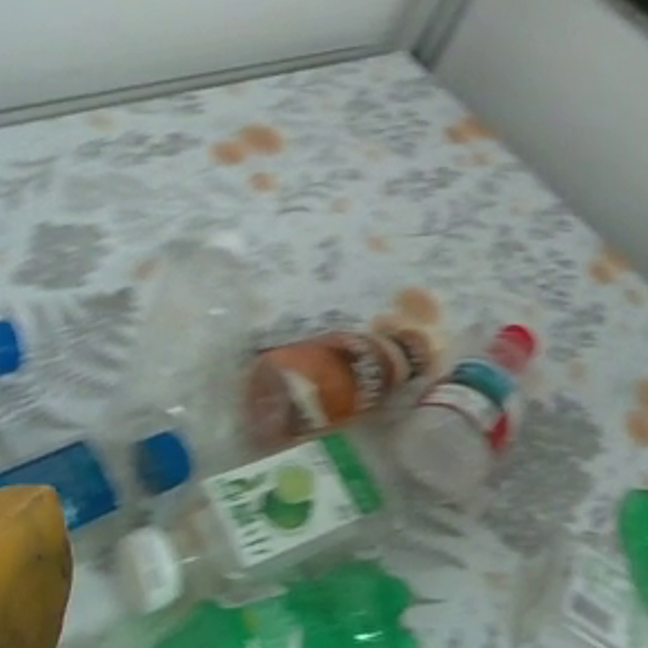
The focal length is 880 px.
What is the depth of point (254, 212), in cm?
69.0
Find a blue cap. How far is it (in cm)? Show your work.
Location: (163, 455)
Endpoints: (150, 436), (175, 486)
Span in pixels = sqrt((175 - 150)^2 + (486 - 436)^2) = 56 px
Actual span ≈ 2.9 cm
Distance from the camera = focal length * actual span / span in pixels = 880 * 2.9 / 56 = 45.6 cm
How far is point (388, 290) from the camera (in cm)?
68.9
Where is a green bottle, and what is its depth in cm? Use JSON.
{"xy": [321, 642], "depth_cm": 41.2}
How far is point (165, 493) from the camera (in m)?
0.460
